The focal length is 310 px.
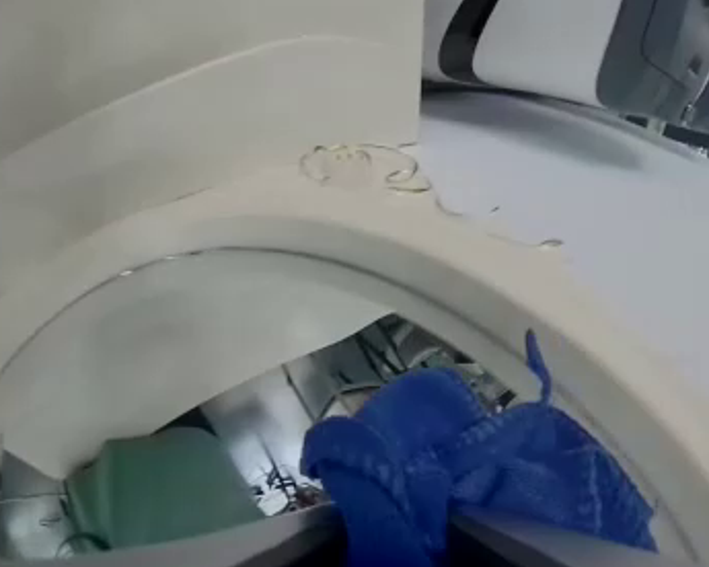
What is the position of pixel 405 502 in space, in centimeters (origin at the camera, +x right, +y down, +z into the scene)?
(1.4, 6.7, 7.9)

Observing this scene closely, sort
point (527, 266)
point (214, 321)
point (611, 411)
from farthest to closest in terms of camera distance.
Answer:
point (214, 321) → point (527, 266) → point (611, 411)

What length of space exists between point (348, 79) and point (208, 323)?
45.5 centimetres

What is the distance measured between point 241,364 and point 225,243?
1.527 feet

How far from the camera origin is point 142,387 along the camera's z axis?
1.780 feet

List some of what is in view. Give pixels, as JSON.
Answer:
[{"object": "blue cloth", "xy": [446, 463]}]

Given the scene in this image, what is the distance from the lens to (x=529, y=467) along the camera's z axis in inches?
3.15

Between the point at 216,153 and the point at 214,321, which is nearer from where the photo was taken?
the point at 216,153

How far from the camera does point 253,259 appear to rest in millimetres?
264

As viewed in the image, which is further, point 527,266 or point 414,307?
point 414,307

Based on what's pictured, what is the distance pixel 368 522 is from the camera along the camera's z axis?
0.252ft

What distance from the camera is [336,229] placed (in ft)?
0.722

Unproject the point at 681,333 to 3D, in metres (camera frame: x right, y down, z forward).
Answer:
(0.178, 0.018, 0.114)

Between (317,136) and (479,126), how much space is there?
1.605 ft

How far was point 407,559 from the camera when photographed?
0.068 m

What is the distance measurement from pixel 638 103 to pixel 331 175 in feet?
1.878

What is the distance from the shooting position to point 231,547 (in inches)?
2.39

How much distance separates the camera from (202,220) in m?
0.259
